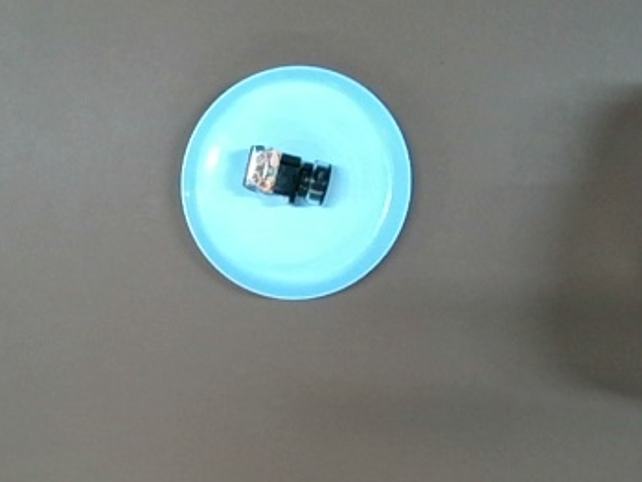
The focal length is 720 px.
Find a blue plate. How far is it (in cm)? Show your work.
Pixel: (286, 251)
Endpoints: (296, 67), (296, 298)
Size in the image = 298 − 67 = 231 px
Actual size ≈ 18.6 cm
Distance = focal length × actual size ÷ size in the image = 720 × 18.6 ÷ 231 = 58.0 cm
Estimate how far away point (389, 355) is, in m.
0.62
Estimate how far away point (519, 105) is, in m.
0.58
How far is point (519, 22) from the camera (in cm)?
56.4
